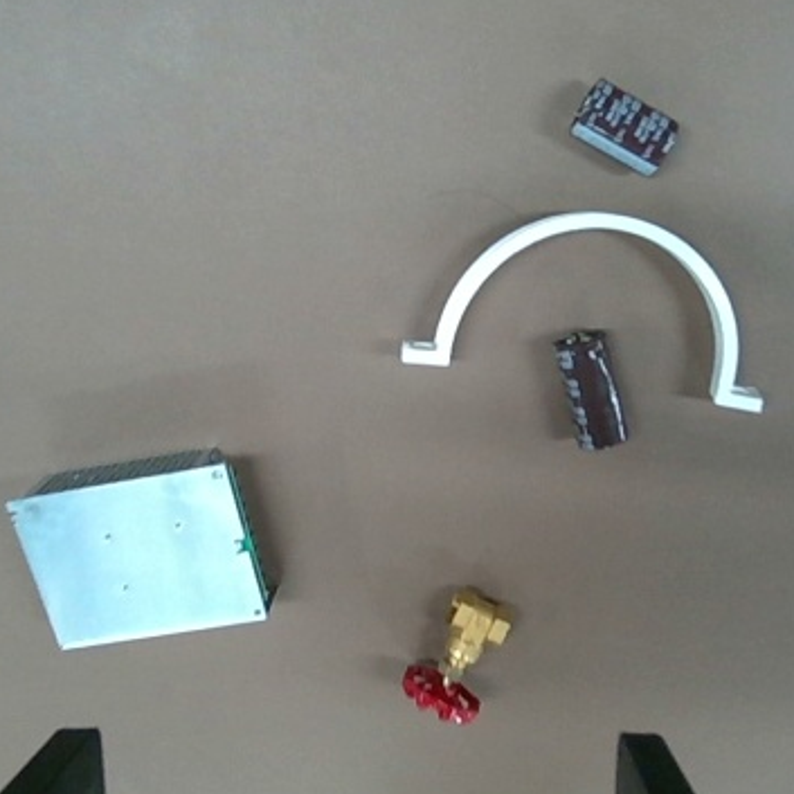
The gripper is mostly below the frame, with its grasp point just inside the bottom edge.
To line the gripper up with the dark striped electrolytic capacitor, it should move 10.0 centimeters right and 8.3 centimeters up.
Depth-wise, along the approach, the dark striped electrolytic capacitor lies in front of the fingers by 31.1 centimeters.
